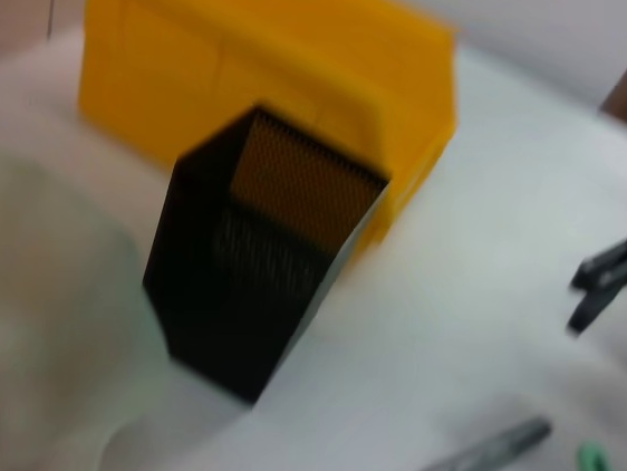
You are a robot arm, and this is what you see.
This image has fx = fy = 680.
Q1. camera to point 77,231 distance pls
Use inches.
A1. 11.8

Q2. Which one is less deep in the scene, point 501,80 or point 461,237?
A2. point 461,237

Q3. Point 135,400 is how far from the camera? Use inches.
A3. 9.7

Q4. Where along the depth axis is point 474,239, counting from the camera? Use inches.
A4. 19.2

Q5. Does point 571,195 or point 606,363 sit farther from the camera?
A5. point 571,195

